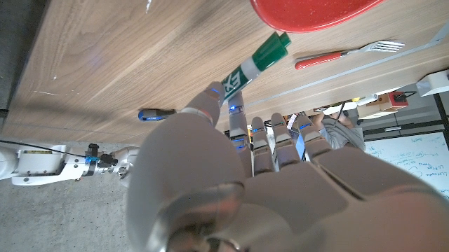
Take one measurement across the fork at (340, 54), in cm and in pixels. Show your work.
Real span ≈ 20.1 cm
Endpoints: (297, 62), (402, 43)
Apparent span = √((402 - 297)² + (62 - 43)²) = 107 px
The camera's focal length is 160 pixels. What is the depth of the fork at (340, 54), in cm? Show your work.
Depth = focal length × real span / apparent span = 160 × 20.1 / 107 = 30.1 cm
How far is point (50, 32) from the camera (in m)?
0.210
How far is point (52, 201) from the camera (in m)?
0.691
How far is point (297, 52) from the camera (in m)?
0.301
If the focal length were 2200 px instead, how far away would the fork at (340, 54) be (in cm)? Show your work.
Depth = focal length × real span / apparent span = 2200 × 20.1 / 107 = 413.3 cm
